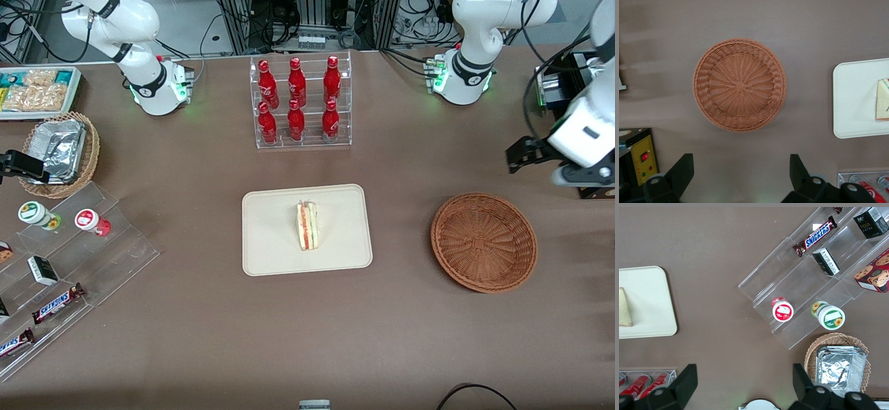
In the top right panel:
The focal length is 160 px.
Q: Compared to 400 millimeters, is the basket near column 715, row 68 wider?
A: no
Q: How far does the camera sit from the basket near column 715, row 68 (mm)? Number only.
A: 539
